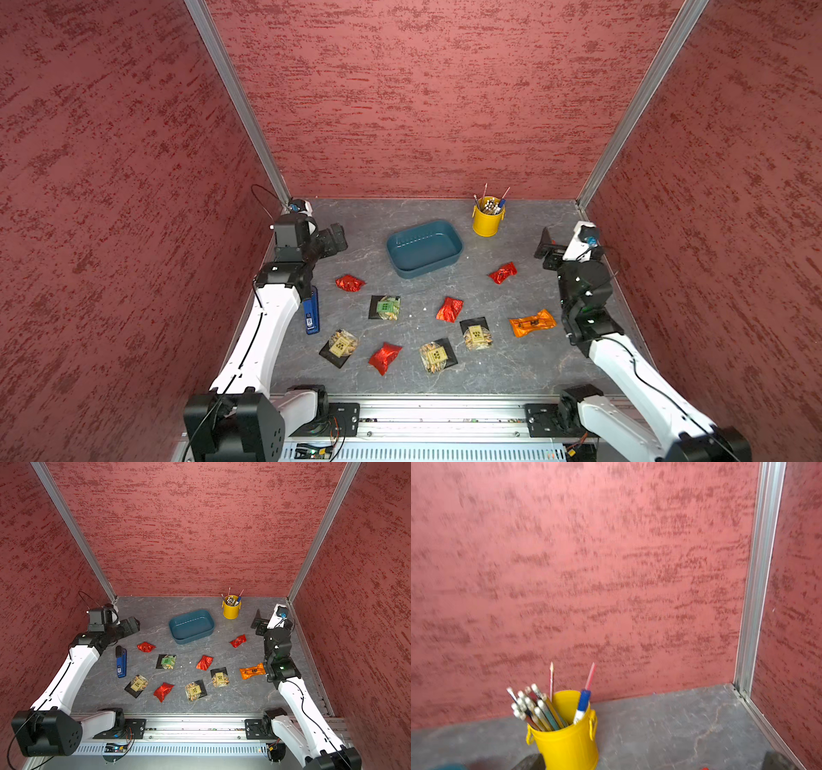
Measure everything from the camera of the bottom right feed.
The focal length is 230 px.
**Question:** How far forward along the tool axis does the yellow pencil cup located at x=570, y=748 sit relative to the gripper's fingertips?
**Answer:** 18.9 centimetres

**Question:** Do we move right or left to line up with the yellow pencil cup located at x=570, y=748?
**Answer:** left

